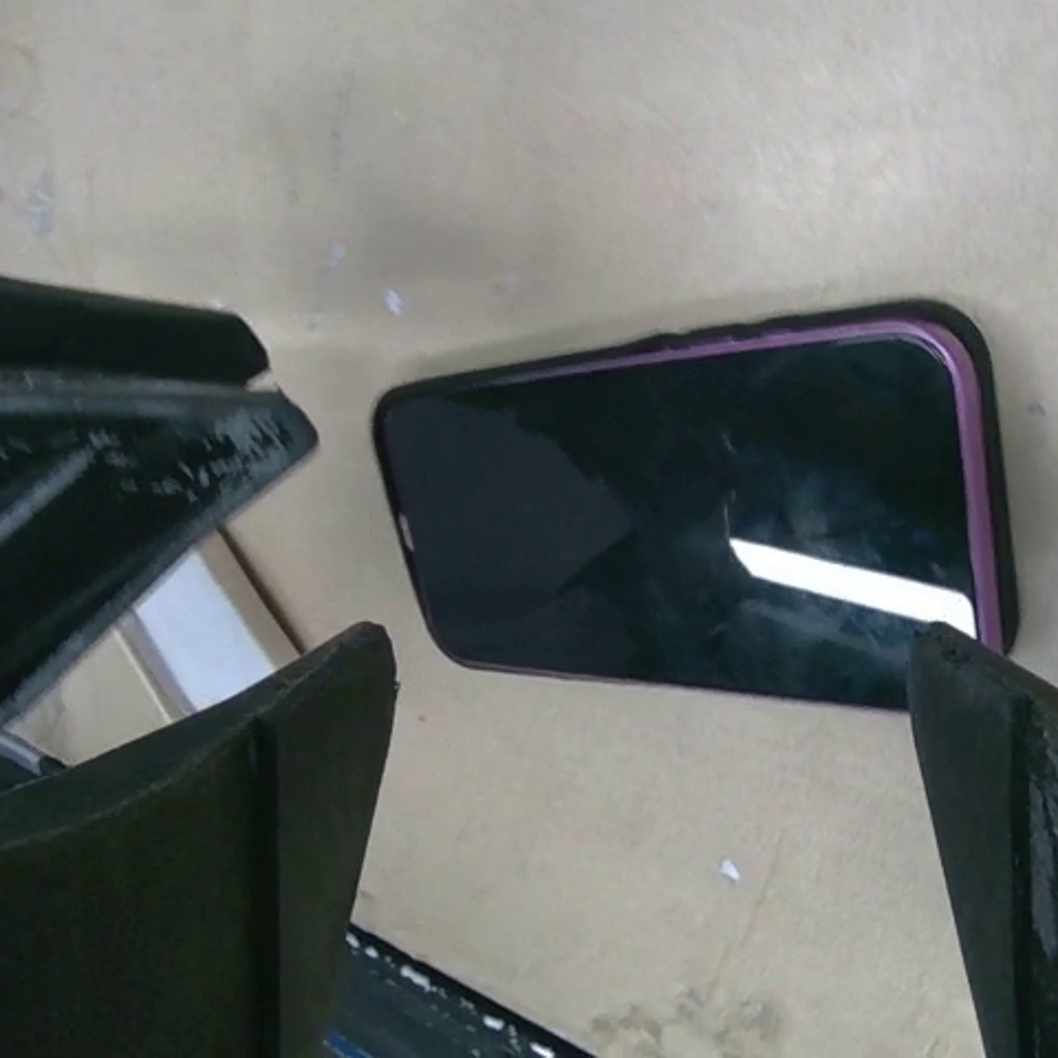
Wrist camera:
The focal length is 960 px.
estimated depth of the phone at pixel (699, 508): 19 cm
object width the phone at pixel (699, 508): 8 cm
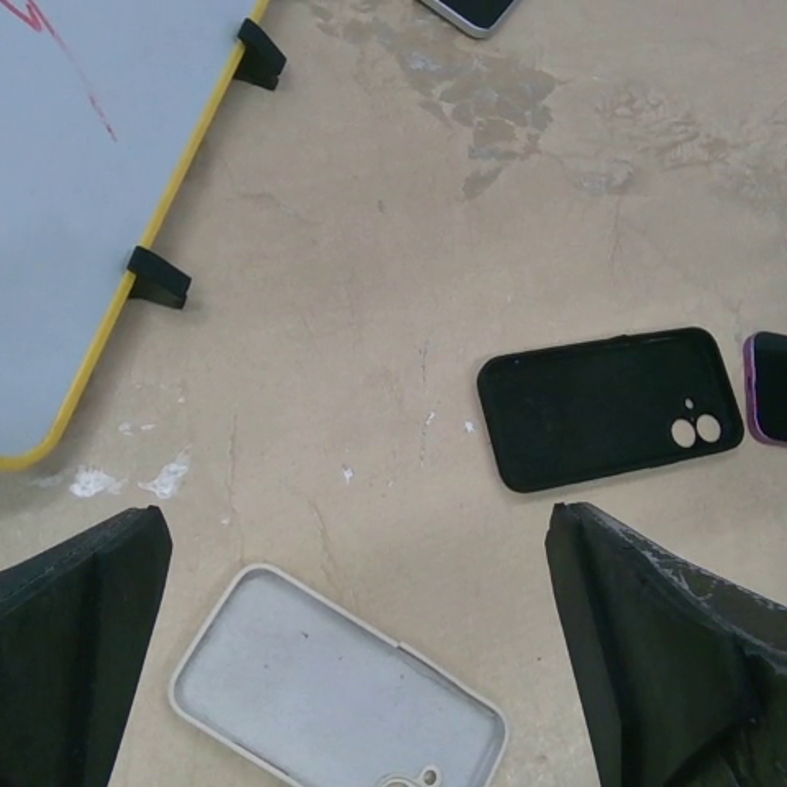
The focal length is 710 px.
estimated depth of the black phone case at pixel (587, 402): 40 cm
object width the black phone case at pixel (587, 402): 8 cm
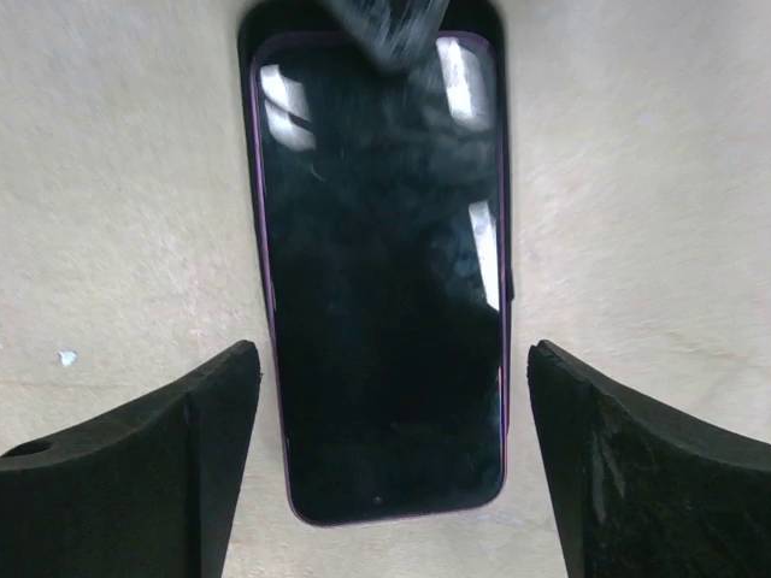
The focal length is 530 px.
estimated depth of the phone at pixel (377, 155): 15 cm
